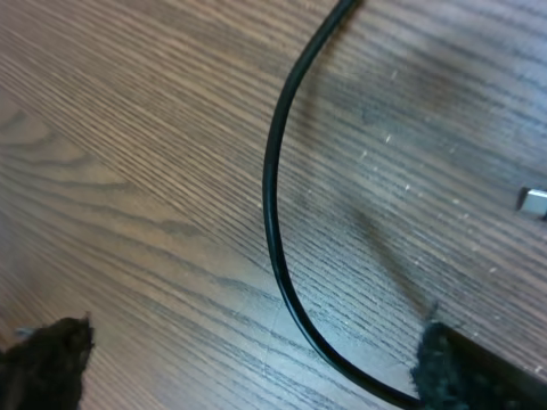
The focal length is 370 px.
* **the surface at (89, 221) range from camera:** 216 mm.
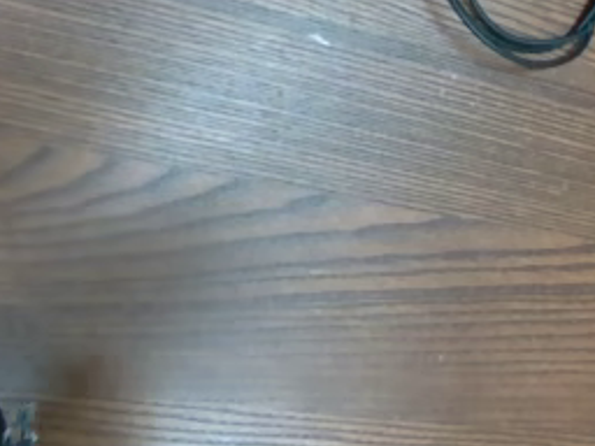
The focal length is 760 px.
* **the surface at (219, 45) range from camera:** 390 mm.
